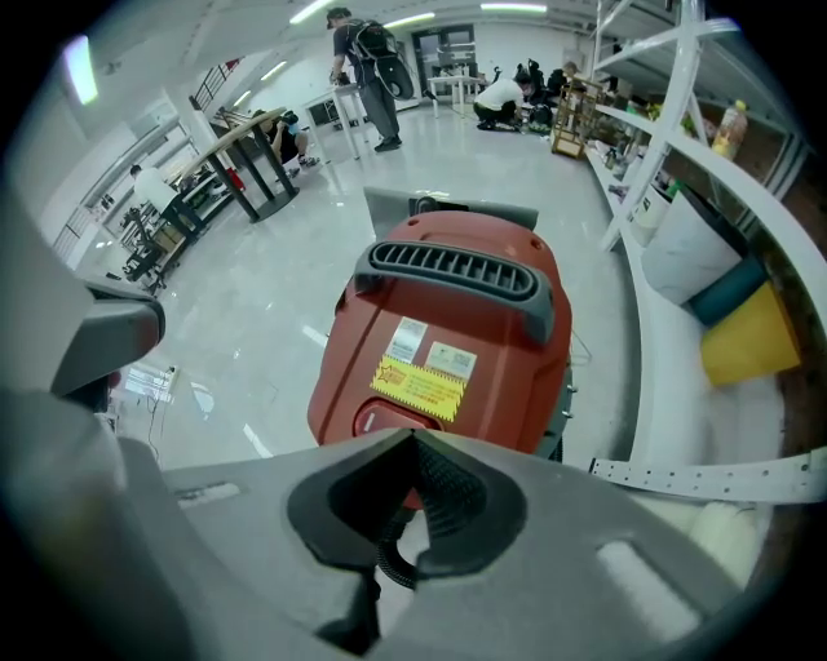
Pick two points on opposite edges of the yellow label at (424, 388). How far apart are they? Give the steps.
Physical size ≈ 6.0 cm
Endpoints: (376, 371), (460, 402)
Apparent size = sqrt((460 - 376)^2 + (402 - 371)^2) = 90 px
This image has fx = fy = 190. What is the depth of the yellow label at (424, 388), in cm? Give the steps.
Depth = focal length * physical size / apparent size = 190 * 6.0 / 90 = 12.7 cm
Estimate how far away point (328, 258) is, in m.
0.836
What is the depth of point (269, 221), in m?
1.228
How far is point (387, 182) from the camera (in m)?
1.139
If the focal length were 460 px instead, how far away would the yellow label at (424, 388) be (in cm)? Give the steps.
Depth = focal length * physical size / apparent size = 460 * 6.0 / 90 = 30.7 cm
